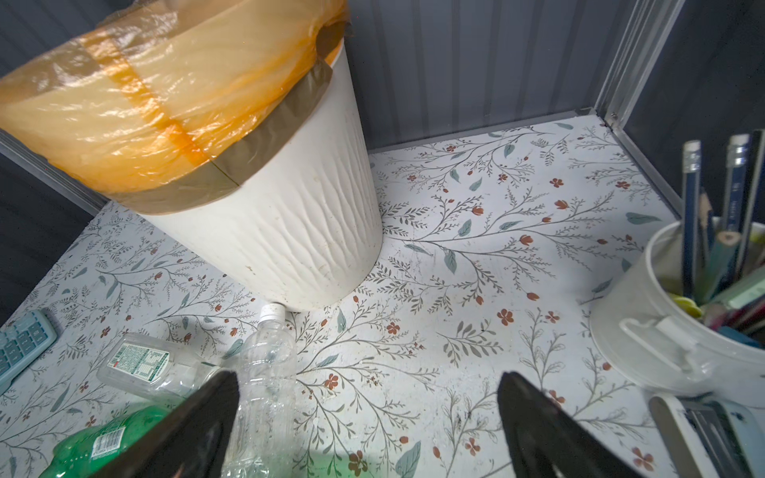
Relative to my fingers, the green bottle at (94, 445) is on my left.
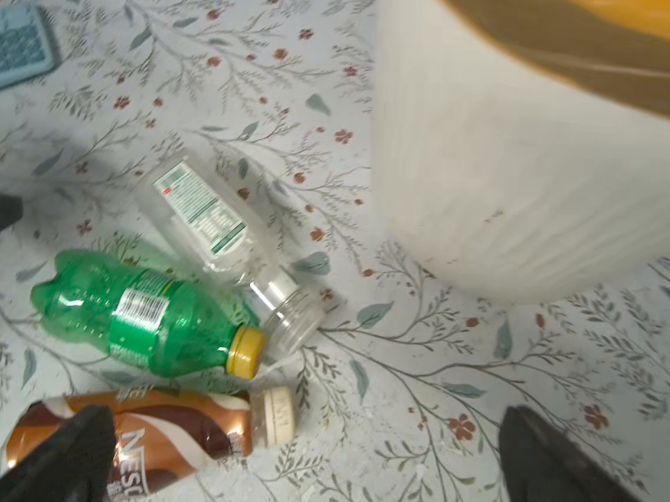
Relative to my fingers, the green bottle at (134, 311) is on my left.
